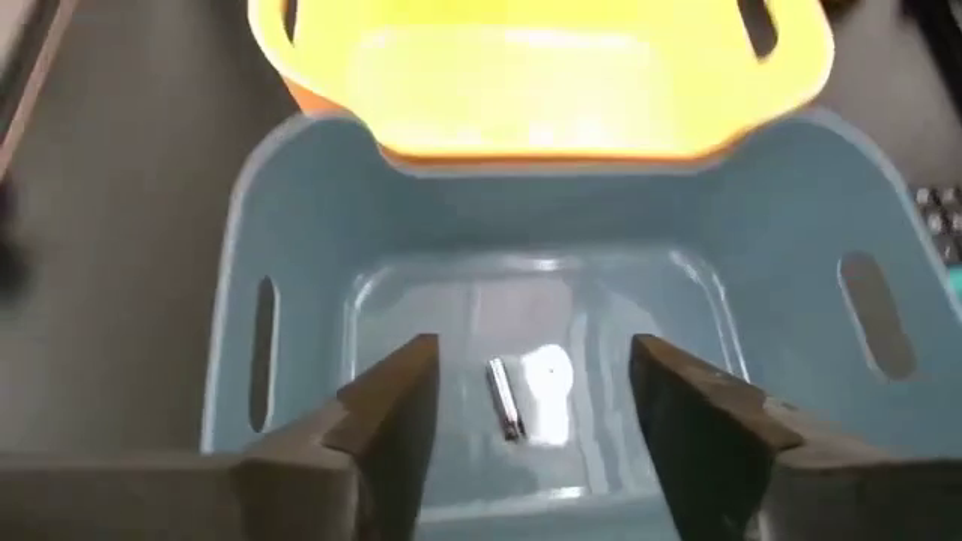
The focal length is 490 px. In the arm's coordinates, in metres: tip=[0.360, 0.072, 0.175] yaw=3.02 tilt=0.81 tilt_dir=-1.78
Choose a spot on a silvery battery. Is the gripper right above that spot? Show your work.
Silvery battery: at (504, 398)
Going straight down, the gripper lands at: (476, 444)
Offset right in the picture ≈ 0.015 m
Offset up in the picture ≈ 0.024 m
Picture right, in the arm's axes = (cos(yaw), sin(yaw)) = (cos(3.02), sin(3.02)) = (-0.993, 0.121)
Picture up, in the arm's axes = (-sin(yaw), cos(yaw)) = (-0.121, -0.993)
Move = offset right × picture right + offset up × picture up = 0.015 × (-0.993, 0.121) + 0.024 × (-0.121, -0.993) = (-0.018, -0.022) m
New position = tip + move = (0.360, 0.072) + (-0.018, -0.022) = (0.342, 0.050) m
Length of the move = √((-0.018)² + (-0.022)²) = 0.028 m
Lined up (within 0.02 m)? 0.028 ≥ 0.02, so no
